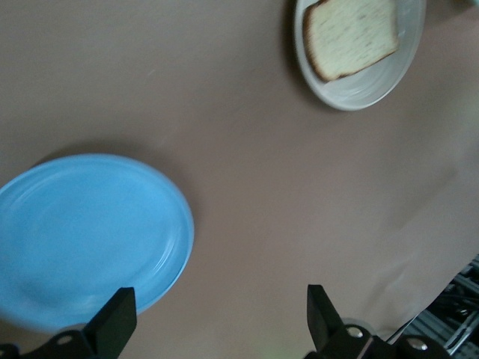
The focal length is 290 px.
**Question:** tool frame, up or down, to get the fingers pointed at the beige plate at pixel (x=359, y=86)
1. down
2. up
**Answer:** 2

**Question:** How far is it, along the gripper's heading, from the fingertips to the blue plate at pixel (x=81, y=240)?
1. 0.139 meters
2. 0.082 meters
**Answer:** 1

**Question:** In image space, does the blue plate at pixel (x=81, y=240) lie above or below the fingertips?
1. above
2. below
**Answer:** 1

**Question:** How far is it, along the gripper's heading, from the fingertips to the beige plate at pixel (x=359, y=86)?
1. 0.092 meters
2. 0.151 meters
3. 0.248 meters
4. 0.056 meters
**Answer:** 3

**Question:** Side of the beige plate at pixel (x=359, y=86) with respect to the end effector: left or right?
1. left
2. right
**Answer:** 2

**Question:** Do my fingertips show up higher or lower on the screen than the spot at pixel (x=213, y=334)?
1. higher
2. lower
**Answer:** 1

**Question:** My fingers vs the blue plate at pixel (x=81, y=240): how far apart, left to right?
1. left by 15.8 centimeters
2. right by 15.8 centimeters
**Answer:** 1

